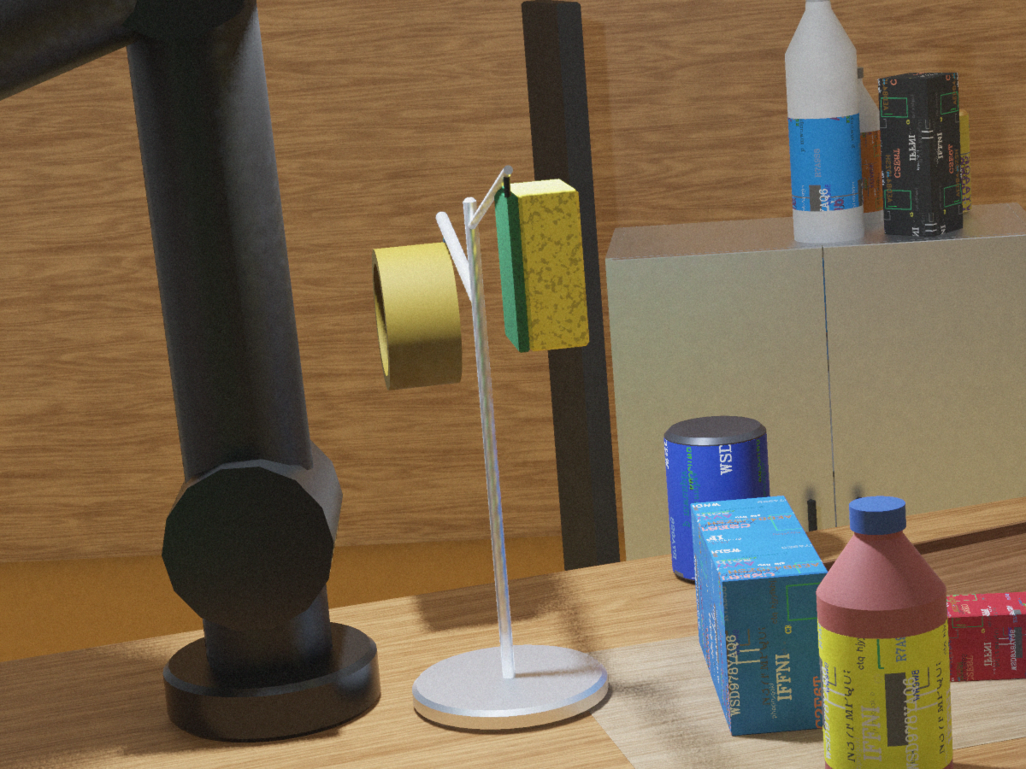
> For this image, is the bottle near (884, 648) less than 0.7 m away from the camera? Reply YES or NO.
NO
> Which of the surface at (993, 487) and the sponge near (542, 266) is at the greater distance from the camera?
The surface at (993, 487)
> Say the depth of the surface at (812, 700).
Roughly 1.30 m
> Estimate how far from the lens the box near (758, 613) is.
Roughly 1.28 m
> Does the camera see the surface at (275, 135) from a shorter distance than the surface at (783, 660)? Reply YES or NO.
NO
